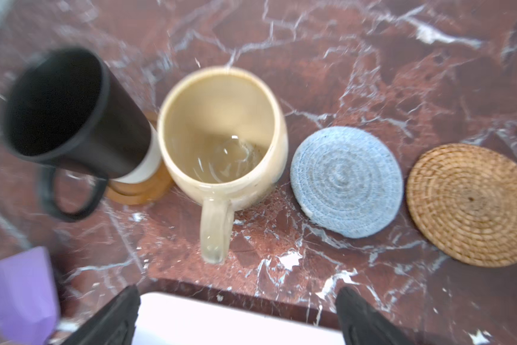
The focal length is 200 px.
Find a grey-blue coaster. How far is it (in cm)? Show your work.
Position in the image: (346, 179)
Edges: (327, 228), (367, 132)
Span in pixels = √((367 - 327)² + (228 - 132)²) = 104 px
Physical span ≈ 10.5 cm
Depth = focal length · physical span / span in pixels = 200 · 10.5 / 104 = 20.2 cm
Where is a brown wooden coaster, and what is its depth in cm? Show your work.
Position in the image: (467, 185)
Edges: (467, 144), (467, 263)
Span in pixels = 263 - 144 = 119 px
Physical span ≈ 10.5 cm
Depth = focal length · physical span / span in pixels = 200 · 10.5 / 119 = 17.6 cm
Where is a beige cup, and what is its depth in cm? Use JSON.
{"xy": [243, 147], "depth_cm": 22.6}
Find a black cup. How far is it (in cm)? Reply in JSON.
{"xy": [58, 99], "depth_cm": 18.2}
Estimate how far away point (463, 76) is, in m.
0.22
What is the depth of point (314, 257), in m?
0.20
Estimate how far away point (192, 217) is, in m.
0.23
